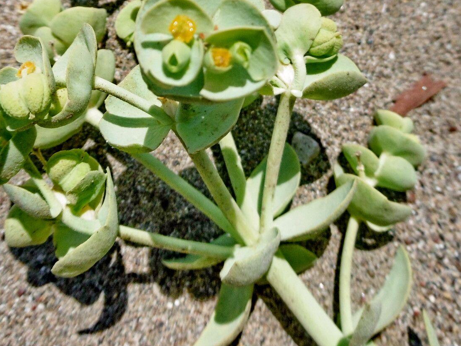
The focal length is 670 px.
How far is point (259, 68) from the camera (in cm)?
9.2
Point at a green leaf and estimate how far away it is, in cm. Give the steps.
Position in the image: (94, 242)
Edges: (68, 276), (114, 189)
Apparent size = sqrt((114 - 68)**2 + (276 - 189)**2) = 98 px
Physical size ~ 1.6 cm
Distance = focal length * physical size / apparent size = 670 * 1.6 / 98 = 10.9 cm
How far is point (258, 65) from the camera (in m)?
0.09
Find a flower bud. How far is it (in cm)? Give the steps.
Position in the image: (76, 177)
Edges: (55, 153), (96, 198)
Apparent size = sqrt((96 - 55)**2 + (198 - 153)**2) = 61 px
Physical size ~ 1.0 cm
Distance = focal length * physical size / apparent size = 670 * 1.0 / 61 = 11.0 cm
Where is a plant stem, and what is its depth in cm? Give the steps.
Position in the image: (175, 183)
Edges: (87, 111), (242, 240)
Apparent size = sqrt((242 - 87)**2 + (240 - 111)**2) = 202 px
Physical size ~ 3.7 cm
Distance = focal length * physical size / apparent size = 670 * 3.7 / 202 = 12.3 cm
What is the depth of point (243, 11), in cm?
9.3
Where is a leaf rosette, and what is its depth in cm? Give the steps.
Position in the image: (205, 40)
Edges: (135, 29), (275, 51)
Apparent size = sqrt((275 - 135)**2 + (51 - 29)**2) = 142 px
Physical size ~ 1.9 cm
Distance = focal length * physical size / apparent size = 670 * 1.9 / 142 = 9.0 cm
